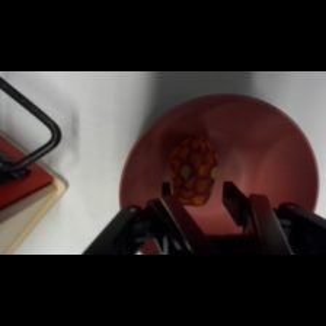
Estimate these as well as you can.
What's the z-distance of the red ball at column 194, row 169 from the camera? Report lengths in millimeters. Depth: 152 mm.
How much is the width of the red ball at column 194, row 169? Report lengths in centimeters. I'd say 3.9 cm.
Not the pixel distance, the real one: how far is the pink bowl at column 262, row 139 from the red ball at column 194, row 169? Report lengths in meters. ~0.085 m
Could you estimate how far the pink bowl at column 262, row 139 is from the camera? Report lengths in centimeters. 17.9 cm, roughly.
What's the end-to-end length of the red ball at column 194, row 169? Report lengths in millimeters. My estimate is 62 mm.
